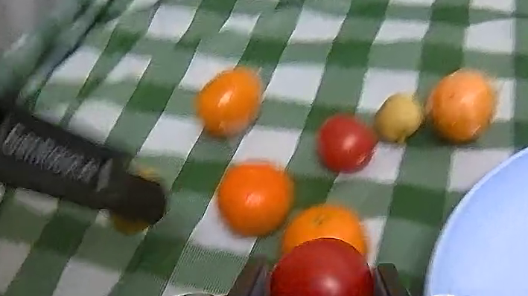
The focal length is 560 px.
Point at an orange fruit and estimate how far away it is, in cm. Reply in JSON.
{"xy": [254, 195], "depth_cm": 26.6}
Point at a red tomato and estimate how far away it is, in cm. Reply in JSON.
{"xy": [320, 288], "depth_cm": 12.7}
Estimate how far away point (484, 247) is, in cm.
23.7
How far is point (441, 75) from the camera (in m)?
0.351
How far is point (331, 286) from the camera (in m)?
0.127
